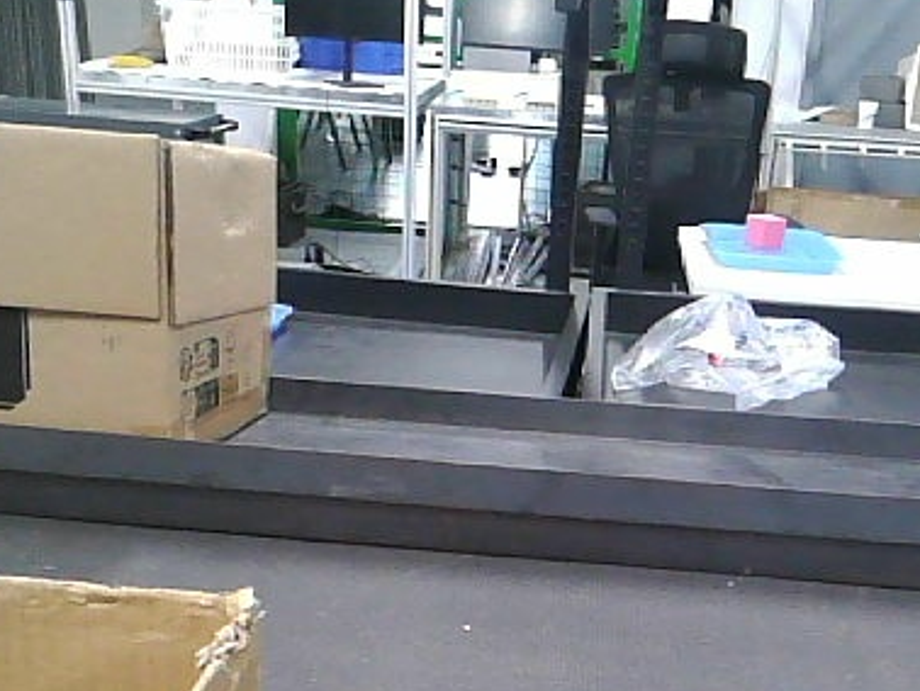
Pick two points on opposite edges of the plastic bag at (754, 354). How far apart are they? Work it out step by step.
Real size ~ 27.0 cm
Edges: (644, 337), (841, 369)
Size in the image = sqrt((841 - 644)**2 + (369 - 337)**2) = 200 px
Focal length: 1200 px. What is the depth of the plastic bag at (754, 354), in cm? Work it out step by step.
Distance from the camera = focal length * real size / size in the image = 1200 * 27.0 / 200 = 162.0 cm
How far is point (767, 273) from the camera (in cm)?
215.8
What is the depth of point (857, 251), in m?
2.477
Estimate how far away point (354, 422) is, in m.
1.217
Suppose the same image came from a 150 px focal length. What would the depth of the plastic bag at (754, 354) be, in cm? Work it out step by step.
Distance from the camera = focal length * real size / size in the image = 150 * 27.0 / 200 = 20.2 cm
